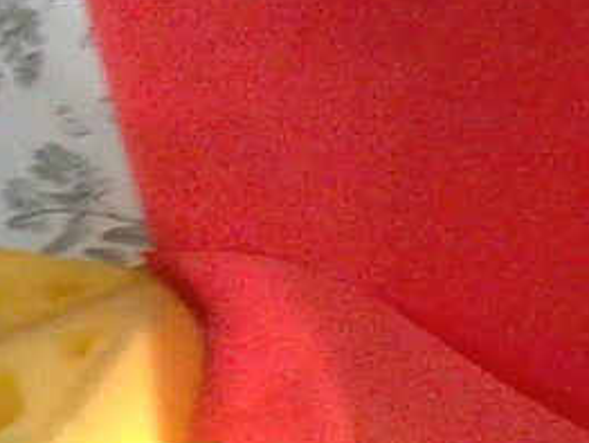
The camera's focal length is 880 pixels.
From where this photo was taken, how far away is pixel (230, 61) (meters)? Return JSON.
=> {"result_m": 0.11}
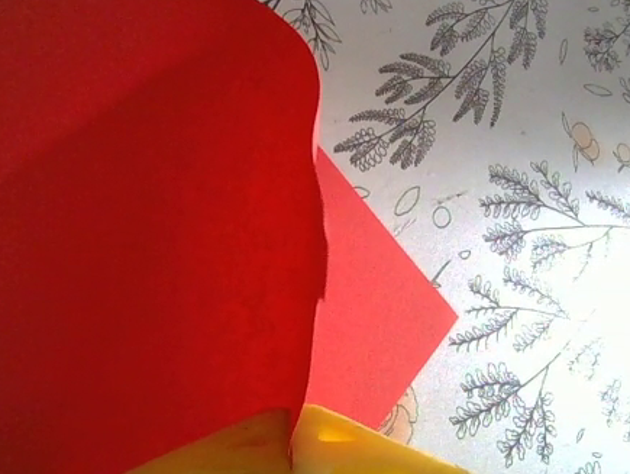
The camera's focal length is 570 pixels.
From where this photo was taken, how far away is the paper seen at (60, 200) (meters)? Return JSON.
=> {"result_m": 0.11}
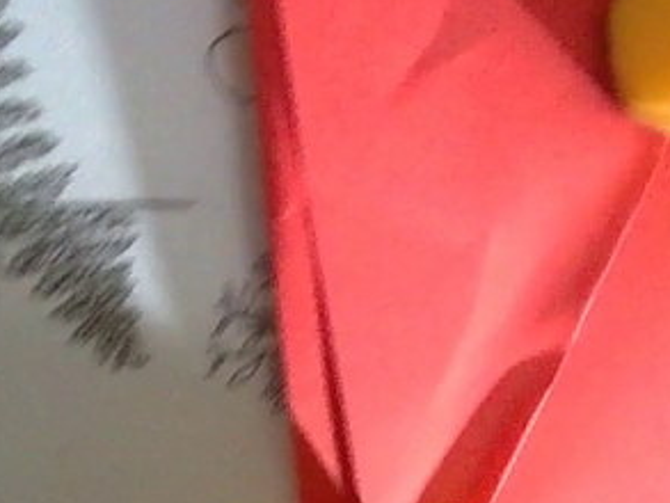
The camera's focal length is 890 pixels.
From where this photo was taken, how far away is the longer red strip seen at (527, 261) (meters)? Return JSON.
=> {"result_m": 0.11}
